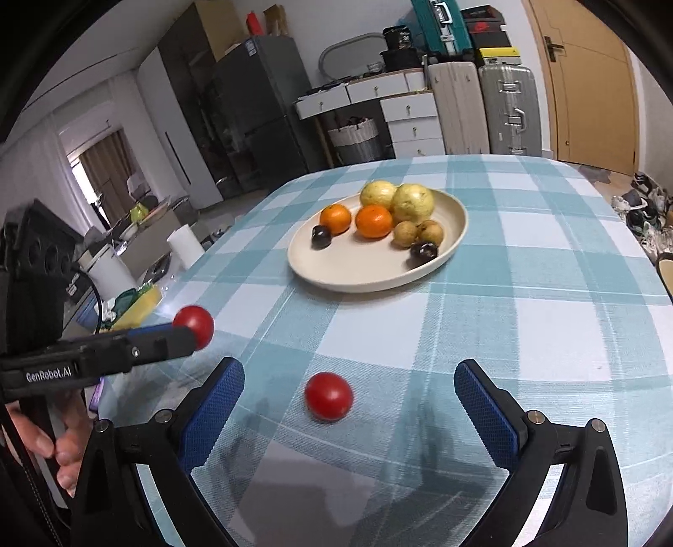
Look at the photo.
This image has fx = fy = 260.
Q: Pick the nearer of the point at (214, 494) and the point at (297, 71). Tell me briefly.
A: Closer: the point at (214, 494)
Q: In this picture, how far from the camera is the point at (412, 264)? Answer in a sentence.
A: That's 25.5 cm.
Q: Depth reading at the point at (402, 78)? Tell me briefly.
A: 123.3 cm or so.
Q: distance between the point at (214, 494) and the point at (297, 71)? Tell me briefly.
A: ~258.4 cm
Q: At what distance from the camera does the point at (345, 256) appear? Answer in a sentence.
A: It's about 30.0 cm away.
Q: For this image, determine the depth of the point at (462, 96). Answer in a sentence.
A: It's about 114.4 cm away.
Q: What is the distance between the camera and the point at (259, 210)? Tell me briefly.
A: 57.3 cm or so.
